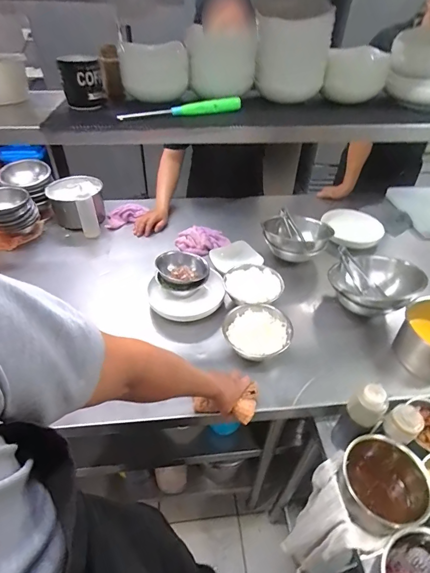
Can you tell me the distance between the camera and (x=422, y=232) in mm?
1364

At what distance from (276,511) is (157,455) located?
0.620 m

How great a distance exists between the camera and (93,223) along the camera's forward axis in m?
1.256

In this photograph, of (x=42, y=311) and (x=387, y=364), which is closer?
(x=42, y=311)

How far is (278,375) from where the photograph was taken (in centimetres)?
84.2

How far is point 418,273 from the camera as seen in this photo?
0.927m

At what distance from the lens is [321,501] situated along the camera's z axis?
0.744 meters

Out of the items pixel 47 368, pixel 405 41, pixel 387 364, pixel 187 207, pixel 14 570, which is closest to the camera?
pixel 14 570

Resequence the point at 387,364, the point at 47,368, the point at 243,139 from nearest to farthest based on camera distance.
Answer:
the point at 47,368 → the point at 243,139 → the point at 387,364

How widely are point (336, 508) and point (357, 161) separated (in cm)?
129.9

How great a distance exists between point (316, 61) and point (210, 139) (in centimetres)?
29.9

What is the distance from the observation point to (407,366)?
35.25 inches

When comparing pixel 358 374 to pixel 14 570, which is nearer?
pixel 14 570

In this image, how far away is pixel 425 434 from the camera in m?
0.767

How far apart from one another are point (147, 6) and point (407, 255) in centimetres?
110.3

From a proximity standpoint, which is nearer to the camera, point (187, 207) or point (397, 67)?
point (397, 67)

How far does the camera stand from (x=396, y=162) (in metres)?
1.471

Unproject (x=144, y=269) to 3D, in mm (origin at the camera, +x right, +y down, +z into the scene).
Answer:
(-254, -62, 1239)

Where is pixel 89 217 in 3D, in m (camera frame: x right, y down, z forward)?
(-0.457, -0.251, 1.250)

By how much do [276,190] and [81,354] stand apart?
5.463ft

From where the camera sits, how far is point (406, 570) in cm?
58.3

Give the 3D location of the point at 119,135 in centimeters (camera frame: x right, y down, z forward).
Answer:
(-19.2, -30.5, 69.1)

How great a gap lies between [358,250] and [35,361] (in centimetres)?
120.0
